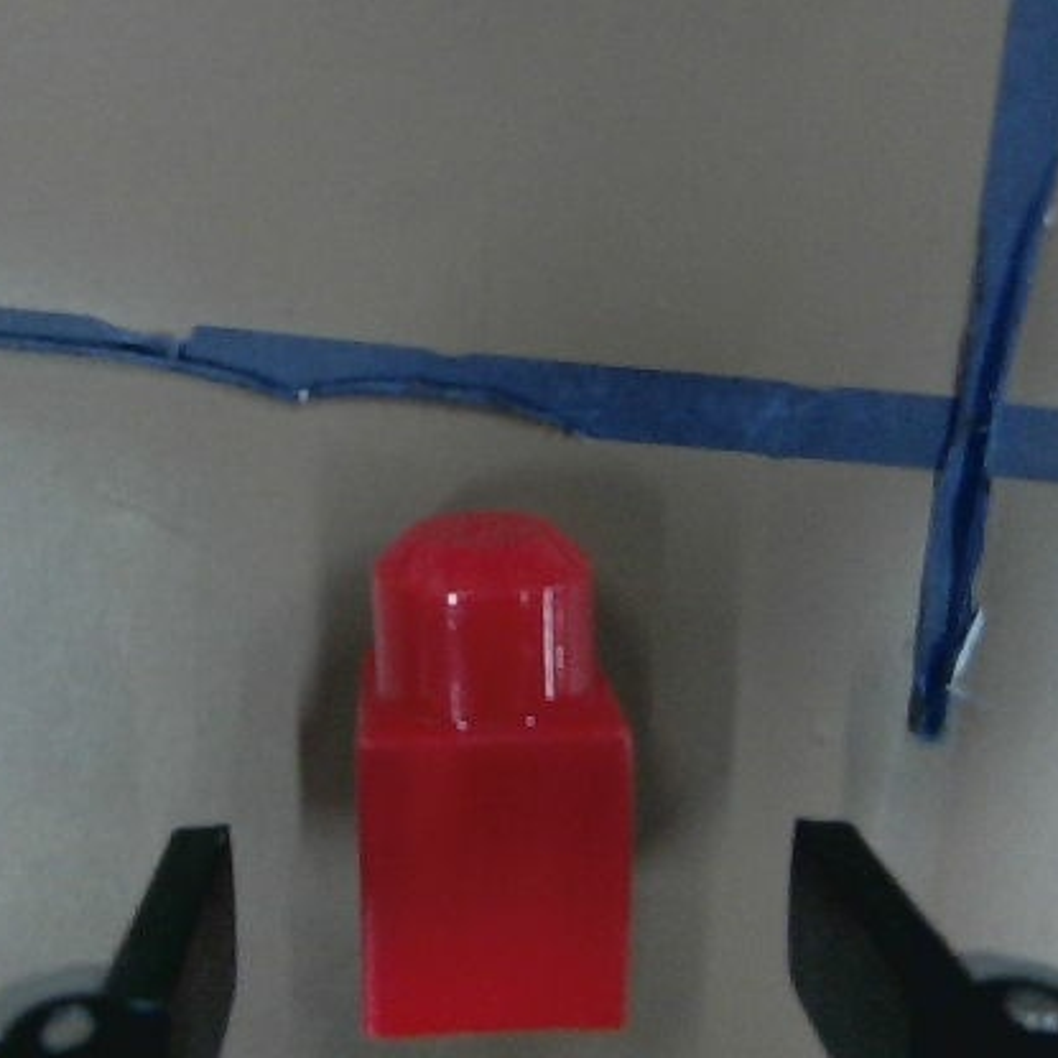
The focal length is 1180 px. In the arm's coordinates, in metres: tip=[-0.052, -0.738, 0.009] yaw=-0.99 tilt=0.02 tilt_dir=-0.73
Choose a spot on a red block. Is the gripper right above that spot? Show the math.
Red block: at (498, 804)
Spot straight below the gripper: (510, 881)
Error right in the picture: about -0.003 m
Error up in the picture: about 0.020 m
Picture right, in the arm's axes = (cos(yaw), sin(yaw)) = (cos(-0.99), sin(-0.99)) = (0.549, -0.836)
Picture up, in the arm's axes = (-sin(yaw), cos(yaw)) = (0.836, 0.549)
Move = error right * picture right + error up * picture up = -0.003 * (0.549, -0.836) + 0.020 * (0.836, 0.549) = (0.015, 0.013) m
Target = tip + move = (-0.052, -0.738) + (0.015, 0.013) = (-0.037, -0.725) m
Distance to move = sqrt(0.015^2 + 0.013^2) = 0.01985 m
Lined up (within 0.02 m)? 0.01985 < 0.02, so yes
